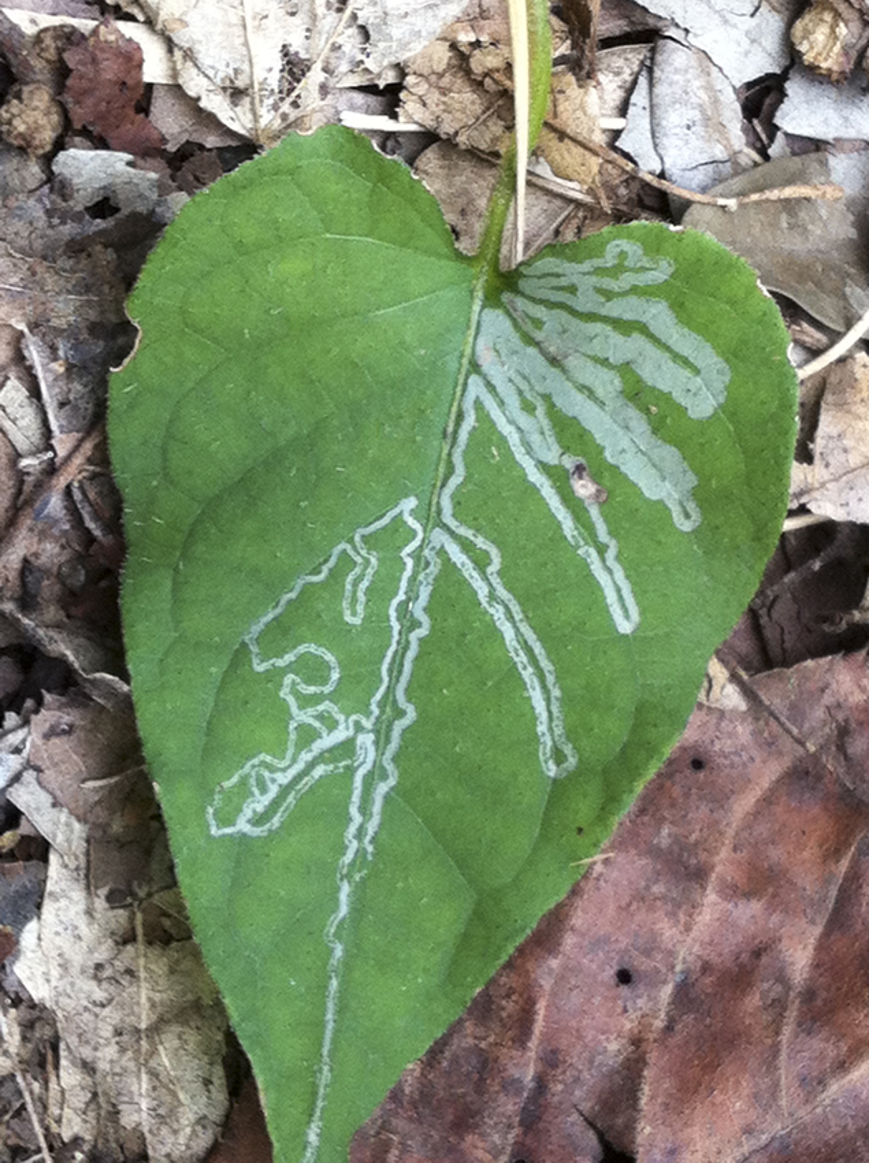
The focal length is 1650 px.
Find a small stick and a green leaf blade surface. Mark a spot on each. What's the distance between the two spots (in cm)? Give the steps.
Small stick: at (761, 701), depth ≈ 15.3 cm
Green leaf blade surface: at (422, 582), depth ≈ 13.5 cm
Offset in the image plane ≈ 3.3 cm
Depth offset = 15.3 - 13.5 = 1.8 cm
Total distance = √(offset in the image plane² + depth offset²) = √(3.3² + 1.8²) = 3.8 cm
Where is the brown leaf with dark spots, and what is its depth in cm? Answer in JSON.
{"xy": [110, 90], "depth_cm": 14.3}
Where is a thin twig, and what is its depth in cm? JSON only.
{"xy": [41, 385], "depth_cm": 14.2}
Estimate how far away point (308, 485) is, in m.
0.134
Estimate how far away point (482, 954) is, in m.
0.132
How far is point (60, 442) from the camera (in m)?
0.142
